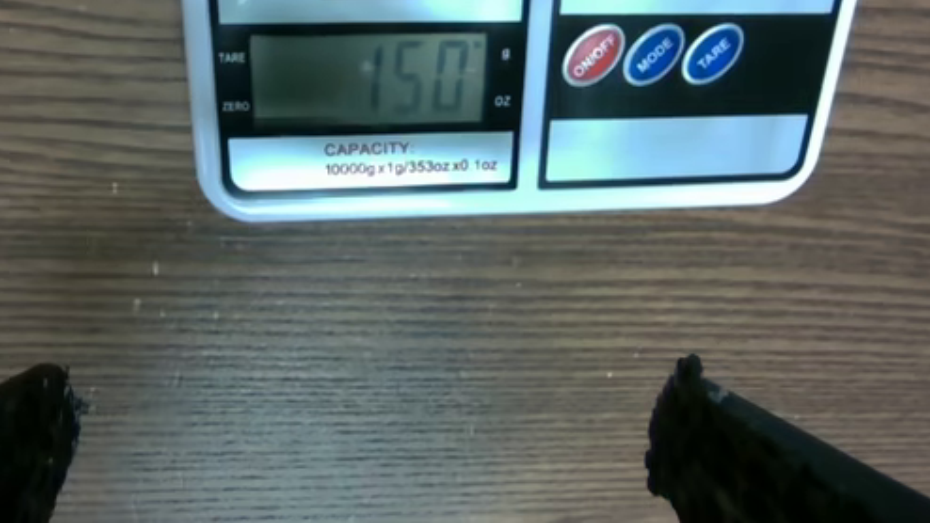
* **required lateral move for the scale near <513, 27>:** right
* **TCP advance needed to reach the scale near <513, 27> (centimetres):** 6.5
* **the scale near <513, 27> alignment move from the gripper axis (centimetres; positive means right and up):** (3.1, 4.5)
